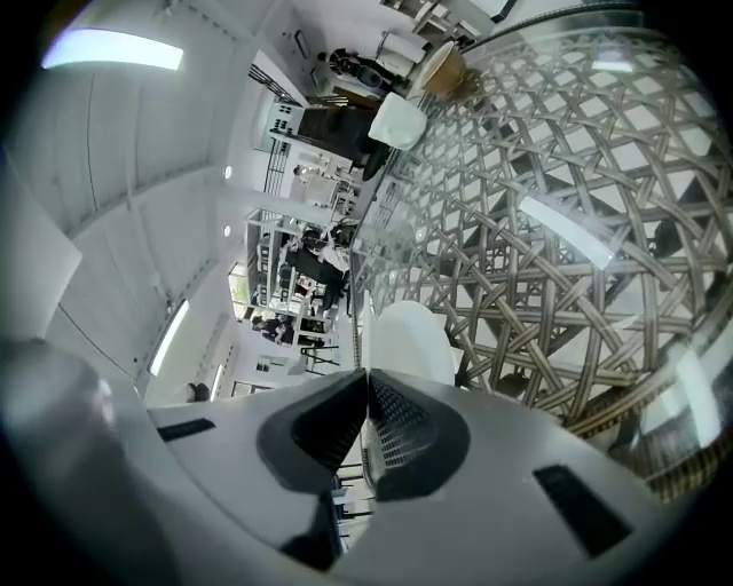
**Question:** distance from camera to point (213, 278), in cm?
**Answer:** about 316.5 cm

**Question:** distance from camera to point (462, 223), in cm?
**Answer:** about 17.4 cm

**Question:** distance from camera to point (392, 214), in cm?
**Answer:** about 34.3 cm

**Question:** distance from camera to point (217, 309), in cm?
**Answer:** about 366.4 cm

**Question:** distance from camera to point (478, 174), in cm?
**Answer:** about 15.5 cm

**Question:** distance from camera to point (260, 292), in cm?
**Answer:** about 320.9 cm

